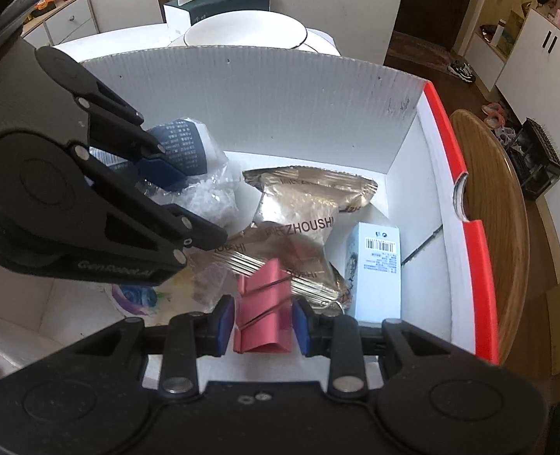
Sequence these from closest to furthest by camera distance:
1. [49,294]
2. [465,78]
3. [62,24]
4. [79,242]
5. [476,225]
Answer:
[79,242]
[476,225]
[49,294]
[62,24]
[465,78]

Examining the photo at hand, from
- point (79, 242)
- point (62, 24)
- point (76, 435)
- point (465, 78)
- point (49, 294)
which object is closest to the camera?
point (76, 435)

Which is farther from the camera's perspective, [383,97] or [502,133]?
[502,133]

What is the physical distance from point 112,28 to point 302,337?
147.3cm

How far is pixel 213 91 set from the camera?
0.664 feet

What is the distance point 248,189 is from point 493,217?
25.4cm

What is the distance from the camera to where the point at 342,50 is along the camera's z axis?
1036 millimetres

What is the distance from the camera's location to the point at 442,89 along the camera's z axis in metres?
1.733

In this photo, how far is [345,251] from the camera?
0.674 feet

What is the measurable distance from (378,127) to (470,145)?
193 mm

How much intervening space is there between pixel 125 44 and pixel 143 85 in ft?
1.099

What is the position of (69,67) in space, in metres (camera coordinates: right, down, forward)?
(-0.107, -0.084, 0.103)

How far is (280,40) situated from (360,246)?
20.9 centimetres

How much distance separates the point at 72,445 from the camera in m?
0.029

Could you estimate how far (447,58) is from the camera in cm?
200.2

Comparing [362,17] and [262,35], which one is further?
[362,17]

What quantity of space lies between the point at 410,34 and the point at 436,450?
3027mm

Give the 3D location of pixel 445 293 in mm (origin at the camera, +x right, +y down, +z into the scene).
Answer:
(84, 32, 126)

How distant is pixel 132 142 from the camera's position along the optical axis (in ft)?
0.471

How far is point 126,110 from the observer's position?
0.475 feet

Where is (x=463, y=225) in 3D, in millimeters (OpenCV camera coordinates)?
(89, -2, 120)

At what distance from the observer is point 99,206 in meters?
0.082

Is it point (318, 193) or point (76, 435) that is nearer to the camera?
point (76, 435)
